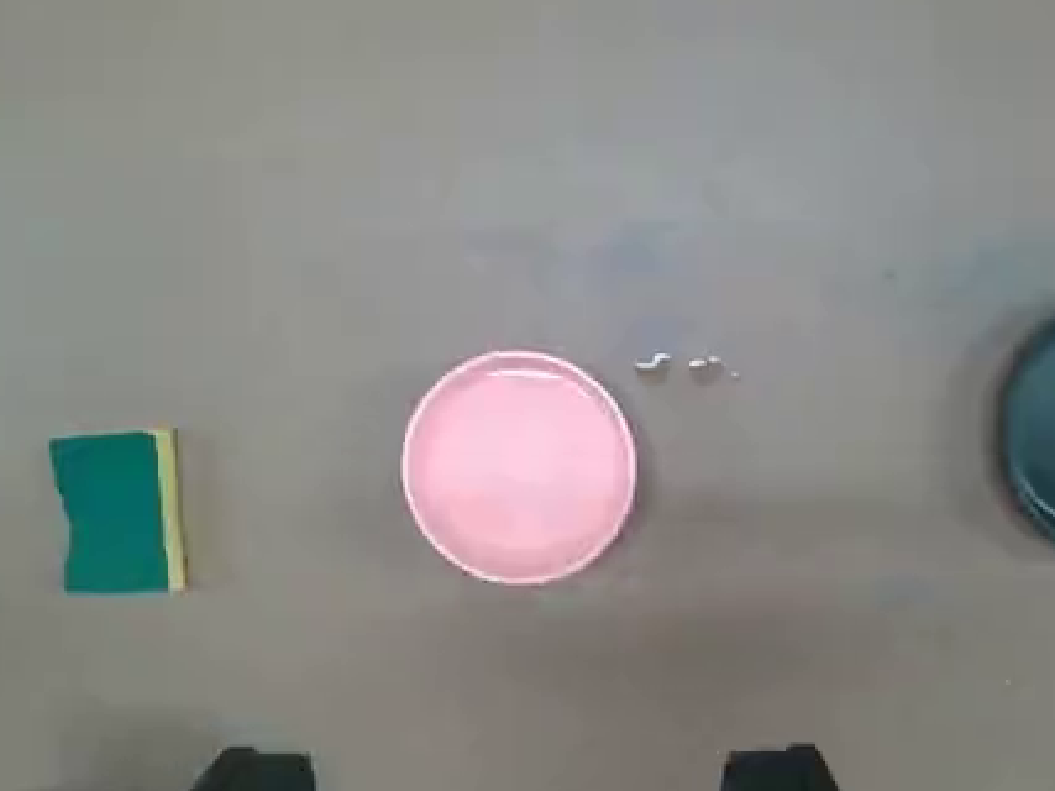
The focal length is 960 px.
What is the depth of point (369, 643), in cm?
62.4
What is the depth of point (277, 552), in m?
0.62
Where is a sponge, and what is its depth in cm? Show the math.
Location: (114, 478)
Edges: (111, 432), (123, 593)
Size in pixels = sqrt((123 - 111)^2 + (593 - 432)^2) = 161 px
Actual size ≈ 10.3 cm
Depth = focal length * actual size / size in pixels = 960 * 10.3 / 161 = 61.4 cm
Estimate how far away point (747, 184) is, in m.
0.57
